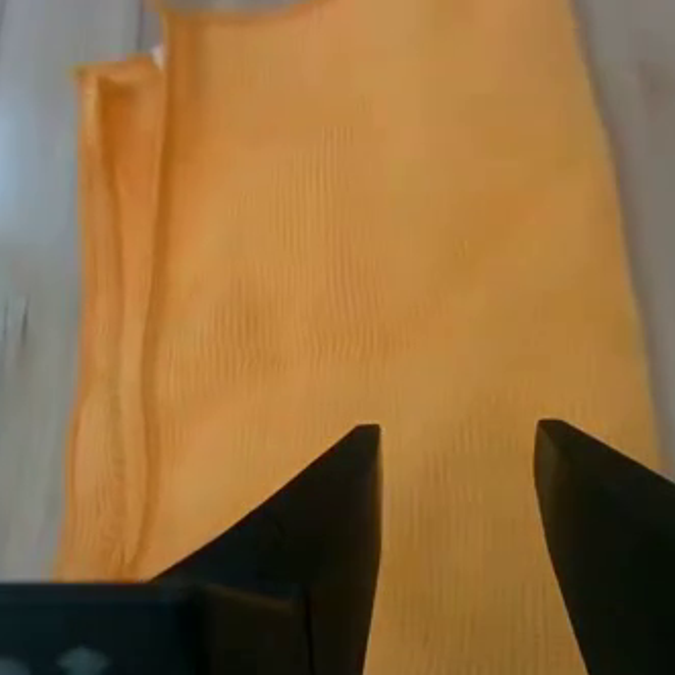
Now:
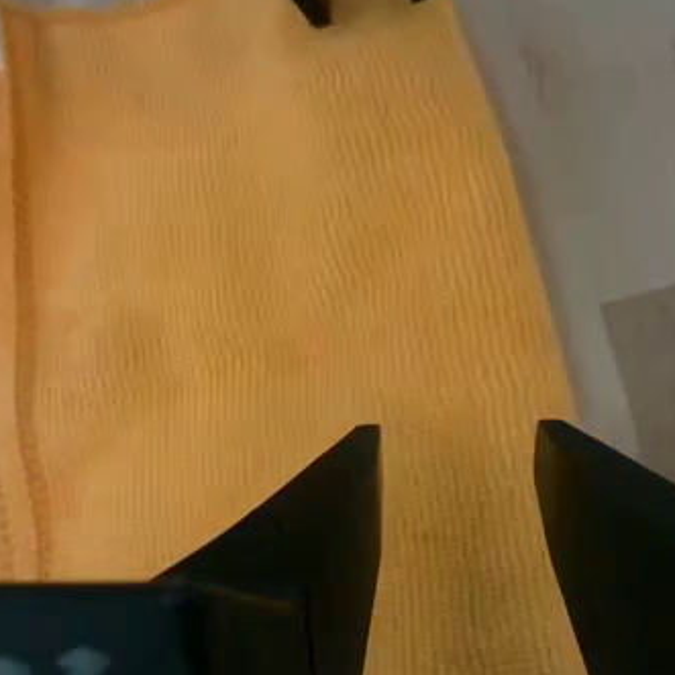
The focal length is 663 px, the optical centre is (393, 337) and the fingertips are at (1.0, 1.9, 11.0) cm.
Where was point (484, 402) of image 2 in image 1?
[565, 406]
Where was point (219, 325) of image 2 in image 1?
[326, 304]
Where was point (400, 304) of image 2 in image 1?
[494, 302]
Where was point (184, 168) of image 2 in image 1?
[309, 160]
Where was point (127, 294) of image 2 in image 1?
[246, 272]
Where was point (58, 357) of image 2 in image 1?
[180, 324]
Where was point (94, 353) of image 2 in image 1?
[213, 324]
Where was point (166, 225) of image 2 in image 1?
[288, 212]
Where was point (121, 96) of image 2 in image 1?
[259, 92]
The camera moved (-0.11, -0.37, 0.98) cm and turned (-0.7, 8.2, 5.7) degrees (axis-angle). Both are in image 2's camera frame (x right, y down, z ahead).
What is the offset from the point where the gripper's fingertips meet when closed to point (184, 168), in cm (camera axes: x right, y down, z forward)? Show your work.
In image 1: (309, 160)
Lens distortion: small
With the camera's turn undone = (309, 160) rotated by (0.7, -8.2, -5.7) degrees = (191, 160)
Disparity in y = 160 - 168 = -8 px, too small to triangulate
Estimated depth ≈ 17.7 cm
Right of the camera = (x - centre x) × depth / focal length = (184 - 393) × 17.7 / 663 = -5.6 cm
Down from the camera = (y - centre y) × depth / focal length = (168 - 337) × 17.7 / 663 = -4.5 cm
Offset = (right, down, depth) - fingertips = (-5.6, -4.5, 17.7) - (1.0, 1.9, 11.0) = (-6.6, -6.4, 6.7) cm
Would closing now pinch that exact spot? no
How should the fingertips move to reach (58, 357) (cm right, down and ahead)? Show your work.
In image 1: (180, 324)
Lens distortion: small
With the camera's turn undone = (180, 324) rotated by (0.7, -8.2, -5.7) degrees = (69, 342)
Disparity in y = 342 - 357 = -15 px
Pixels from centre = 342 - 337 = 5 px
Depth = (focal length × move down - pixels from centre × move ahead) / disparity = (663 × (-0.37) - 5 × 0.98) / (-15) = (-245.31 - 4.9) / (-15) = -250.21 / (-15) = 16.7 cm
Right of the camera = (x - centre x) × depth / focal length = (58 - 393) × 16.7 / 663 = -8.4 cm
Down from the camera = (y - centre y) × depth / focal length = (357 - 337) × 16.7 / 663 = 0.5 cm
Offset = (right, down, depth) - fingertips = (-8.4, 0.5, 16.7) - (1.0, 1.9, 11.0) = (-9.4, -1.4, 5.7) cm
Would closing now pinch that exact spot? no
